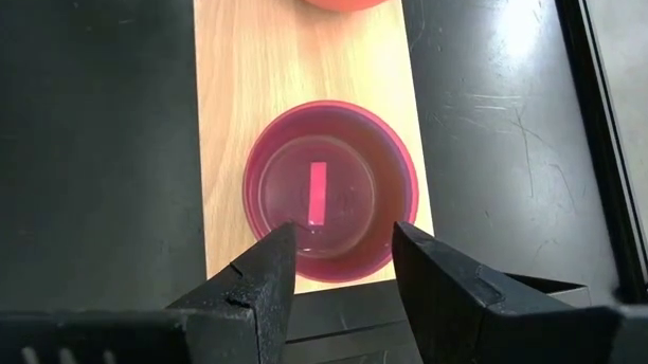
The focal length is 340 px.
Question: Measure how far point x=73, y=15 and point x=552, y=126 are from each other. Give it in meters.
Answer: 0.522

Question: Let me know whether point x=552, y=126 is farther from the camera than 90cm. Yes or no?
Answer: No.

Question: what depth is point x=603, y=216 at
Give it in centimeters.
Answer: 42.5

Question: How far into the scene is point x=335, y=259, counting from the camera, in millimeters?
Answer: 248

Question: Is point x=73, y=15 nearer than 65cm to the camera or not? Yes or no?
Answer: Yes.

